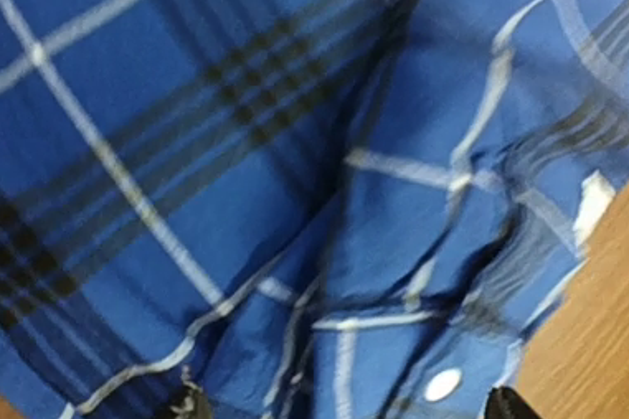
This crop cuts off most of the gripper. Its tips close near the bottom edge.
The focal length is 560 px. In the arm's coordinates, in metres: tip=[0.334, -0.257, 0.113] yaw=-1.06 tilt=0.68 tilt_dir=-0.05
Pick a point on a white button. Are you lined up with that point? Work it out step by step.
White button: at (443, 385)
Spot straight below the gripper: (240, 323)
Gap right in the image ≈ 0.073 m
Gap up in the image ≈ -0.029 m
Image right, in the arm's axes = (cos(yaw), sin(yaw)) = (cos(-1.06), sin(-1.06)) = (0.489, -0.872)
Image up, in the arm's axes = (-sin(yaw), cos(yaw)) = (0.872, 0.489)
Move = gap right * image right + gap up * image up = 0.073 * (0.489, -0.872) + (-0.029) * (0.872, 0.489) = (0.010, -0.078) m
Target = tip + move = (0.334, -0.257) + (0.010, -0.078) = (0.344, -0.335) m
Distance to move = sqrt(0.010^2 + (-0.078)^2) = 0.079 m
Lined up (within 0.02 m)? 0.079 >= 0.02, so no
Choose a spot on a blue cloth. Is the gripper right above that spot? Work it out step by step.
Blue cloth: at (233, 42)
Spot straight below the gripper: (240, 323)
Gap right in the image ≈ -0.003 m
Gap up in the image ≈ 0.097 m
Image right, in the arm's axes = (cos(yaw), sin(yaw)) = (cos(-1.06), sin(-1.06)) = (0.489, -0.872)
Image up, in the arm's axes = (-sin(yaw), cos(yaw)) = (0.872, 0.489)
Move = gap right * image right + gap up * image up = -0.003 * (0.489, -0.872) + 0.097 * (0.872, 0.489) = (0.083, 0.050) m
Target = tip + move = (0.334, -0.257) + (0.083, 0.050) = (0.417, -0.207) m
Distance to move = sqrt(0.083^2 + 0.050^2) = 0.097 m
Lined up (within 0.02 m)? 0.097 >= 0.02, so no
